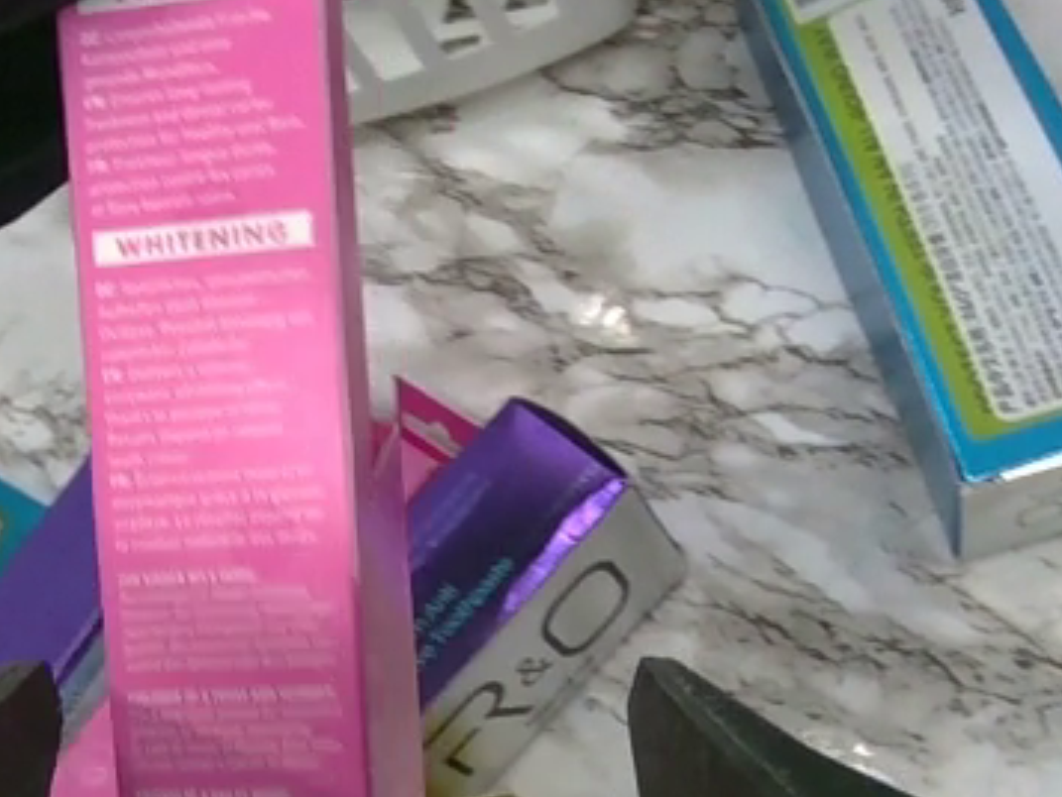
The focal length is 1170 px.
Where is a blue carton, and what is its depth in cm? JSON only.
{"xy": [1048, 379], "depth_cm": 22.7}
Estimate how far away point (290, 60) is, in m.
0.133
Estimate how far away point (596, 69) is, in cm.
36.2
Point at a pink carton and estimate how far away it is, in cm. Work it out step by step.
Location: (248, 521)
Edge pixels: (92, 386), (365, 368)
Apparent size = sqrt((365 - 92)^2 + (386 - 368)^2) = 274 px
Physical size ≈ 3.3 cm
Depth = focal length * physical size / apparent size = 1170 * 3.3 / 274 = 14.1 cm
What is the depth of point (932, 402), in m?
0.236
